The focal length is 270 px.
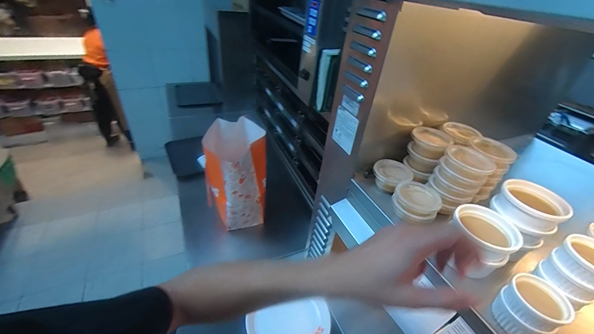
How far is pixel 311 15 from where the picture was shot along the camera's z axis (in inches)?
30.12

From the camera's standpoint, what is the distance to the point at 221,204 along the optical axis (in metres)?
0.891

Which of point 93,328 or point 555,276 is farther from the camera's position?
point 555,276

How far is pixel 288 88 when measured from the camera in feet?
4.020

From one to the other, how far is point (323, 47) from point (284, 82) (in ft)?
1.603

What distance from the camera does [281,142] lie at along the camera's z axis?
1.290 metres

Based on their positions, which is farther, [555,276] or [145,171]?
[145,171]

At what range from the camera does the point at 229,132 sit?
3.127 ft

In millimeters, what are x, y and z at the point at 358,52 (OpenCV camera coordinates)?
(106, -196, 457)

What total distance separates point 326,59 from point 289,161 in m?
0.560

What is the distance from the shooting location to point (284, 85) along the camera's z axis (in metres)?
1.235

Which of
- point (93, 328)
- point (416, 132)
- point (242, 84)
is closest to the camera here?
point (93, 328)

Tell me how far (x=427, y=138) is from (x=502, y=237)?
205 millimetres

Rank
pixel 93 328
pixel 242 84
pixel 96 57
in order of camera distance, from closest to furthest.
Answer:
pixel 93 328 < pixel 242 84 < pixel 96 57

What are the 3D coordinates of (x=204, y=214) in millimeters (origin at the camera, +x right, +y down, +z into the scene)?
(-329, 168, 943)

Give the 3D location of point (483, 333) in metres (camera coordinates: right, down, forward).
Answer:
(0.238, 0.212, 0.339)

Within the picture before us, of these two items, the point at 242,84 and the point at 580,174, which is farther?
the point at 242,84

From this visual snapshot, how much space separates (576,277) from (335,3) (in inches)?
28.52

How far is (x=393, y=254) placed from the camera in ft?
0.808

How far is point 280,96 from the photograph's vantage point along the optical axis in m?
1.253

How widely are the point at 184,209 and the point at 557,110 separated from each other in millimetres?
2220

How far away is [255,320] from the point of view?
0.675 meters

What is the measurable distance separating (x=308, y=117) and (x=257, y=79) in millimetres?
590
